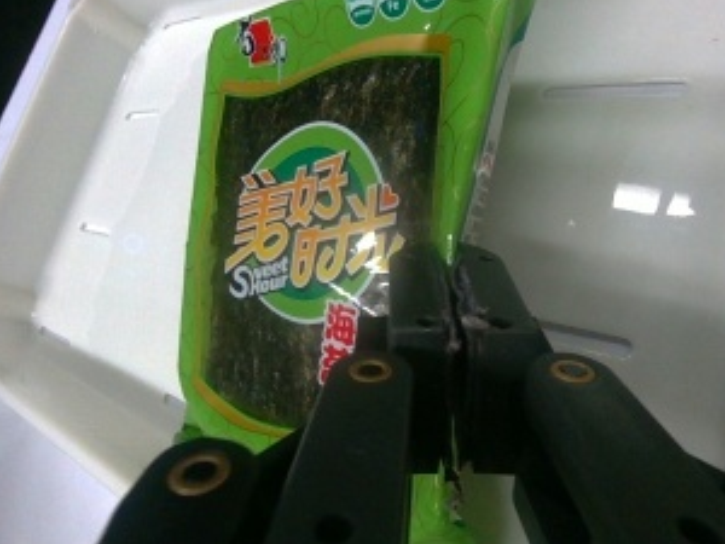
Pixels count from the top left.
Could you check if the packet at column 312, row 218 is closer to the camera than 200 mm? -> yes
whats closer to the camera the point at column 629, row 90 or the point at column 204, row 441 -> the point at column 204, row 441
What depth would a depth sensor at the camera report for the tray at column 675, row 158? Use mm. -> 119 mm
